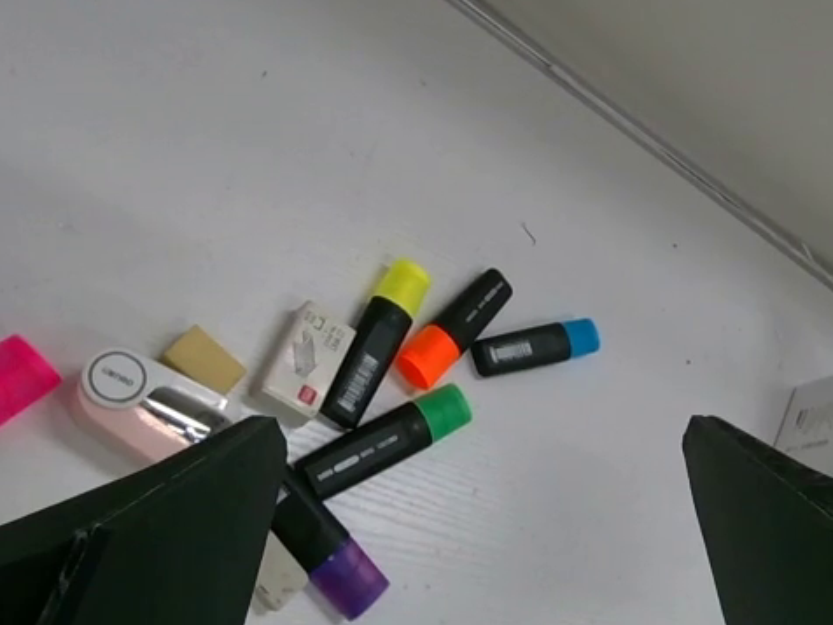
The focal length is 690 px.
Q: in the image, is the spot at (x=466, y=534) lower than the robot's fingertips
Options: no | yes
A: yes
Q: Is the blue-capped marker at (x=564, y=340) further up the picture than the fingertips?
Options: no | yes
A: yes
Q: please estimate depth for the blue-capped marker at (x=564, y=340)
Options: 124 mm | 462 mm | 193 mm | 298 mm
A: 462 mm
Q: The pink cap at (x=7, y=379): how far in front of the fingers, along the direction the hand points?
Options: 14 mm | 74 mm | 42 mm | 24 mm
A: 74 mm
